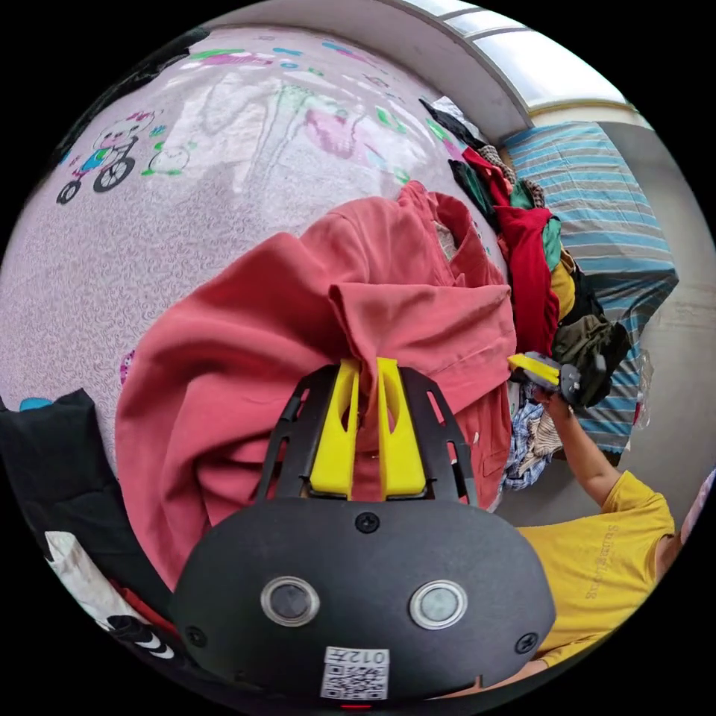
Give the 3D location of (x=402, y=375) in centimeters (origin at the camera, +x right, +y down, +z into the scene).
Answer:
(2.2, 0.6, 10.9)

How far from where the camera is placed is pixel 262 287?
0.455ft

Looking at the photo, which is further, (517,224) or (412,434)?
(517,224)

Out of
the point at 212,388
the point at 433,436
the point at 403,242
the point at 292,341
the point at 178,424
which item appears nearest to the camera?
the point at 433,436

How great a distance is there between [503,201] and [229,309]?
0.887 metres

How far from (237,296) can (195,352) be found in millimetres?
51

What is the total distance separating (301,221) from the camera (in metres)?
0.188

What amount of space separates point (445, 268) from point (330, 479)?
1.157ft

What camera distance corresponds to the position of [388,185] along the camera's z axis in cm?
26.4

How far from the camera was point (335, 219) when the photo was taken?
0.155 m

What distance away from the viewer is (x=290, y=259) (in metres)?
0.133

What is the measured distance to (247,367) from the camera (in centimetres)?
13.9

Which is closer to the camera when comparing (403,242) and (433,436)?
(433,436)

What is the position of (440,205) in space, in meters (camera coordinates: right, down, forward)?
(0.150, -0.297, 0.310)

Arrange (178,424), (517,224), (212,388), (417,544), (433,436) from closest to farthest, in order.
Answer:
(417,544) → (433,436) → (178,424) → (212,388) → (517,224)

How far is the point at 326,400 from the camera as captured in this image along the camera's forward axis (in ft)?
0.303

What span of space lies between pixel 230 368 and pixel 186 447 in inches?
2.49

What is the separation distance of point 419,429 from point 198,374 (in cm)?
15.0

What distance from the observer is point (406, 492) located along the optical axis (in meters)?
0.061

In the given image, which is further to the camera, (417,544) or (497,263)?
(497,263)

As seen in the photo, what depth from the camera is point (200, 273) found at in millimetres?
138

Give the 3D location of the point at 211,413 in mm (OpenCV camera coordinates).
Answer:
(-96, 32, 113)
